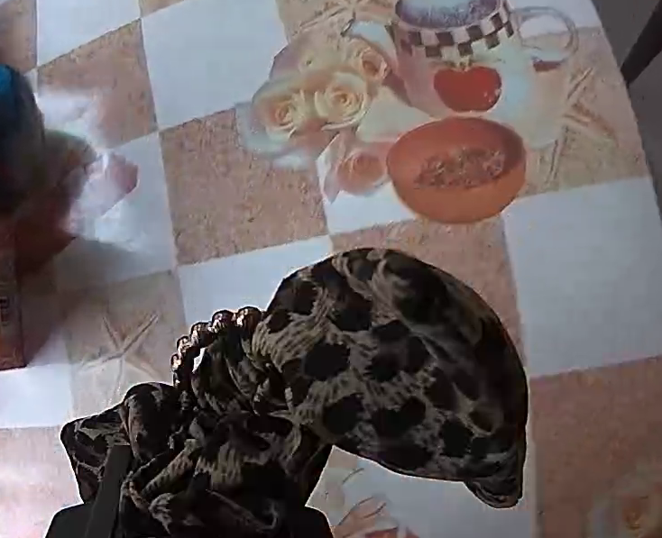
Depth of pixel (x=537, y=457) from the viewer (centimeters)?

18.7 cm.

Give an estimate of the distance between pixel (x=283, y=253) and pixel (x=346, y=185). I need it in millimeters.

37 mm.

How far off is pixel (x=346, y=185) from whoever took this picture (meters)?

0.214 m.

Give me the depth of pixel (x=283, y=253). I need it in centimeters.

21.8 cm.

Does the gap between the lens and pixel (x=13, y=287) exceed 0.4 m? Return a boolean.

False

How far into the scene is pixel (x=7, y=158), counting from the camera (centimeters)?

25.4 cm.

